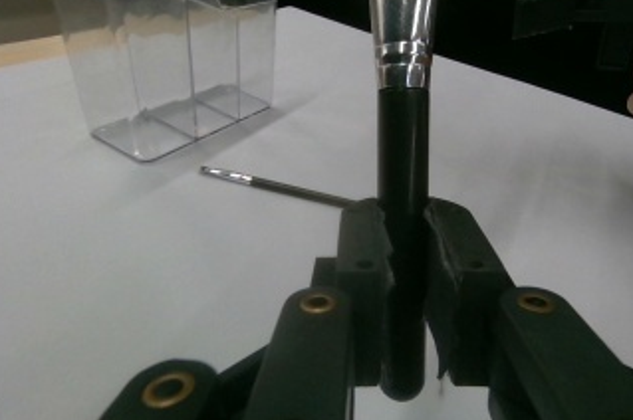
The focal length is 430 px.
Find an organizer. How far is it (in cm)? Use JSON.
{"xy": [169, 46], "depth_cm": 24.1}
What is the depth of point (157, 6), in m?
0.224
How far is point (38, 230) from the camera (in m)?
0.211
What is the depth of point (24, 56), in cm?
39.4
